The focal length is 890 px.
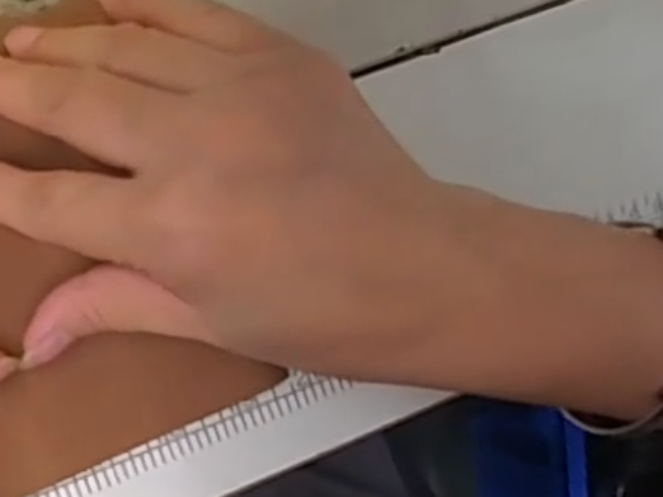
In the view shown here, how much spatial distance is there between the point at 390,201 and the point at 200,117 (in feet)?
0.176

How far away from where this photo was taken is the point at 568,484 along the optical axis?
80.2 centimetres

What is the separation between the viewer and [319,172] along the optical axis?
22.3 cm

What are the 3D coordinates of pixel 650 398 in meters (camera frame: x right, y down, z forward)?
(0.084, 0.042, 0.260)

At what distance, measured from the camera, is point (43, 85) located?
0.760ft

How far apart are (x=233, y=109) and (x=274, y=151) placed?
1.4 cm

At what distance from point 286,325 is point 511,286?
60 millimetres

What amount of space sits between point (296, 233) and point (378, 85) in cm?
10.6

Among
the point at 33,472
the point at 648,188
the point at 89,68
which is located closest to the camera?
the point at 89,68

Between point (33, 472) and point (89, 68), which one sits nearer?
point (89, 68)

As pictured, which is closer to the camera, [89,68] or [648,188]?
[89,68]

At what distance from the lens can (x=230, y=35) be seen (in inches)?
9.44

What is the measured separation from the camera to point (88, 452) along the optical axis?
0.881 ft

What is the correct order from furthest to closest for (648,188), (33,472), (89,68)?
1. (648,188)
2. (33,472)
3. (89,68)

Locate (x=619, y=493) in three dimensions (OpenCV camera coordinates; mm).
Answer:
(231, 205, 780)

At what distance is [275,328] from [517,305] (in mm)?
63

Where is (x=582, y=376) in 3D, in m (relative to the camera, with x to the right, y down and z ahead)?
(0.063, 0.034, 0.246)

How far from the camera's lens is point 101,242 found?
21.4cm

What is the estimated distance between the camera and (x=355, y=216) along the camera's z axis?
0.226m

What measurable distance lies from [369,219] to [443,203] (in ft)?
0.081

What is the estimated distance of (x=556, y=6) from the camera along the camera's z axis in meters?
0.333

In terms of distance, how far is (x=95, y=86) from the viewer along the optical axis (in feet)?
0.737
